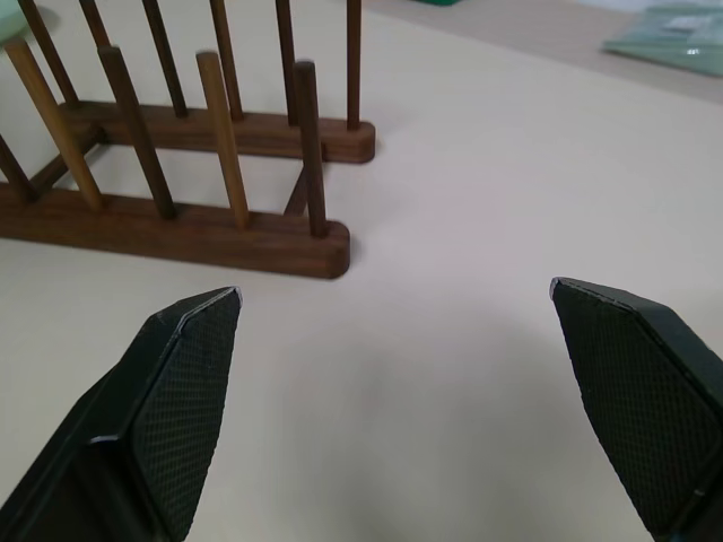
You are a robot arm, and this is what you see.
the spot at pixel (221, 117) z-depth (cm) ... 17.5
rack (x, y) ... (192, 213)
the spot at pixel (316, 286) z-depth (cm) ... 21.4
